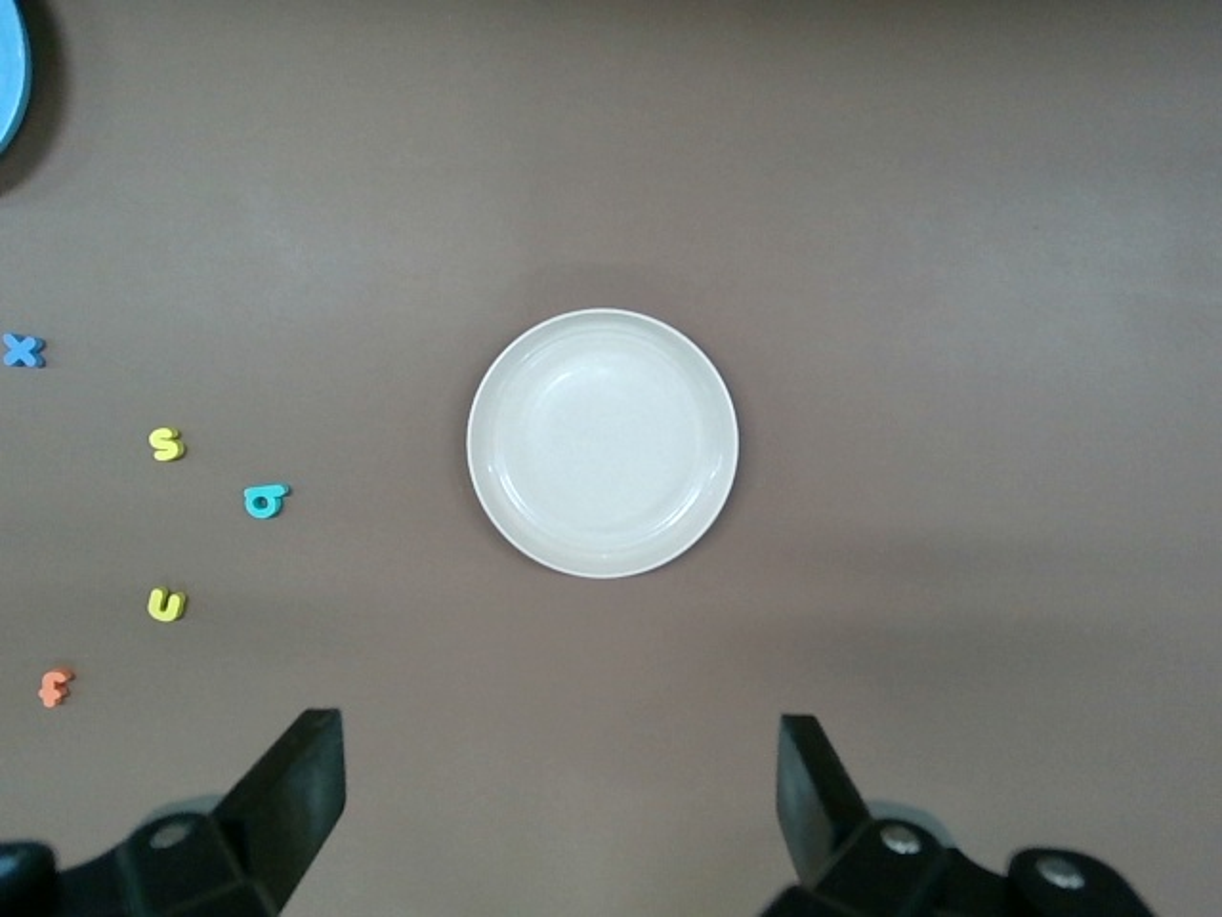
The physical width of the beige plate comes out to 20.1 centimeters.
